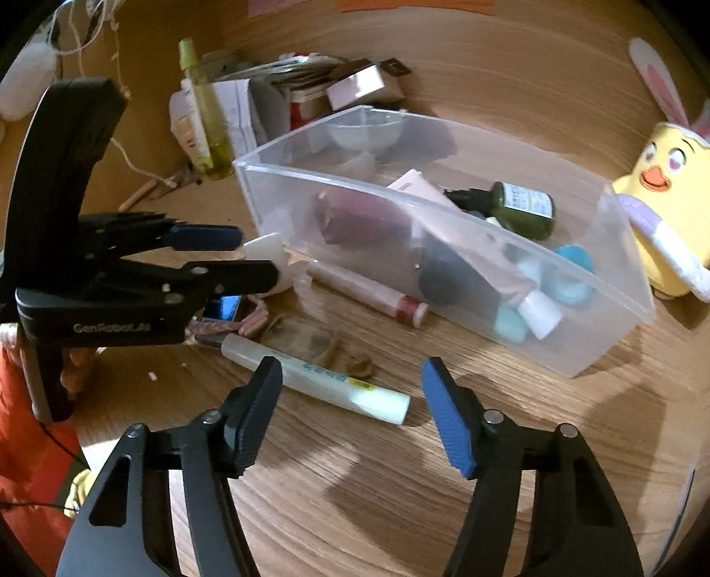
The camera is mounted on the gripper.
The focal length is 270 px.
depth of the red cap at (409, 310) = 15cm
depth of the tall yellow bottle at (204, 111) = 26cm
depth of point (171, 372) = 15cm
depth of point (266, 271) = 15cm
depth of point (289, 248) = 21cm
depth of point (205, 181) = 34cm
